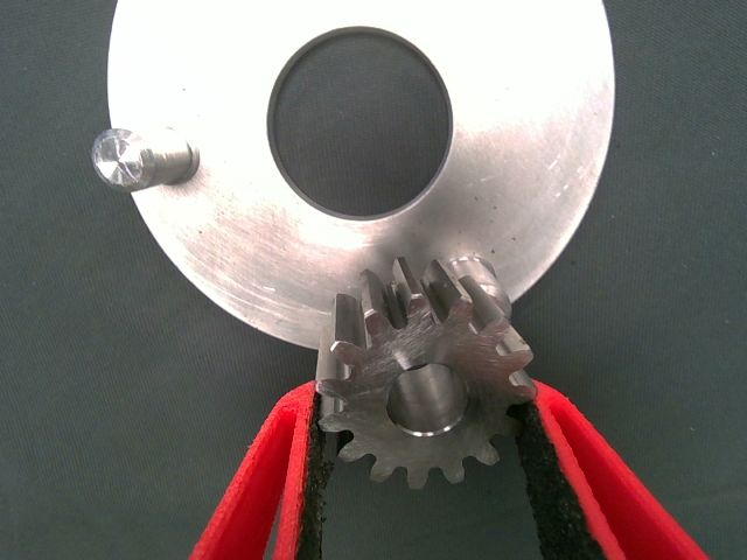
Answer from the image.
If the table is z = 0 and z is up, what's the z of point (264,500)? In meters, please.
0.078 metres
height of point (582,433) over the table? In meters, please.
0.073 metres
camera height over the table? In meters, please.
0.135 metres
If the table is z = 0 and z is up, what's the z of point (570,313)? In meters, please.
0.000 metres
